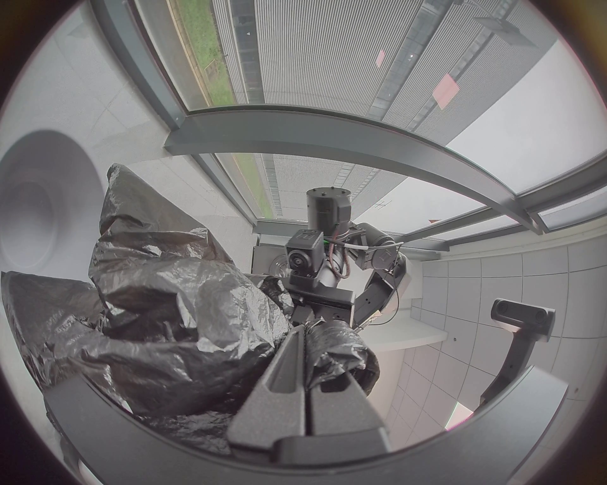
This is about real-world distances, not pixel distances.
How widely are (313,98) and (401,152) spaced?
357mm

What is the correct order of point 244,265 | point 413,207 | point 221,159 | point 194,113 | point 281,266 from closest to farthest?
point 194,113, point 221,159, point 413,207, point 244,265, point 281,266

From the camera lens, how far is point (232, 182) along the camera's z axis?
3.371ft

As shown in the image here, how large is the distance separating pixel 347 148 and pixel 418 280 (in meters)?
3.007

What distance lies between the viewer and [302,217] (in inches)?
66.94

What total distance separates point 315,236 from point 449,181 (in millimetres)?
714

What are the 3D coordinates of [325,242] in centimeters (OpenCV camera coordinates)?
(2.7, -0.1, 20.5)

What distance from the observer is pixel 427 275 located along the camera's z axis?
2.457 meters

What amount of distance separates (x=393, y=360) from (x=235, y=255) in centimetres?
344.3

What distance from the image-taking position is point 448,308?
6.133ft

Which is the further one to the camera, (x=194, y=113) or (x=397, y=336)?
(x=397, y=336)

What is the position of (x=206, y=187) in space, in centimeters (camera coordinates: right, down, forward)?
(-53.3, -31.1, 79.4)

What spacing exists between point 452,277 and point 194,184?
123.42 inches

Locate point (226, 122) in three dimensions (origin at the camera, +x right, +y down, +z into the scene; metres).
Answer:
(-0.262, -0.415, 0.450)

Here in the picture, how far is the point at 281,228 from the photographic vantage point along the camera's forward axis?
6.454 feet

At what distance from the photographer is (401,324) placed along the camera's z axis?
2.335 metres

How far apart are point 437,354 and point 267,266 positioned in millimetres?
2997

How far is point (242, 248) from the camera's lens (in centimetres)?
160.5

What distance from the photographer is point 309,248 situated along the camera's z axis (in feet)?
0.481

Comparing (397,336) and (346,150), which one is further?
(397,336)

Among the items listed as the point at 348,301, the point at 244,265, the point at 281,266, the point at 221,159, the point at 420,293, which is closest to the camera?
the point at 348,301

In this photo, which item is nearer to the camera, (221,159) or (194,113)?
(194,113)

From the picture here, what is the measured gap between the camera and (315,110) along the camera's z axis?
0.472m
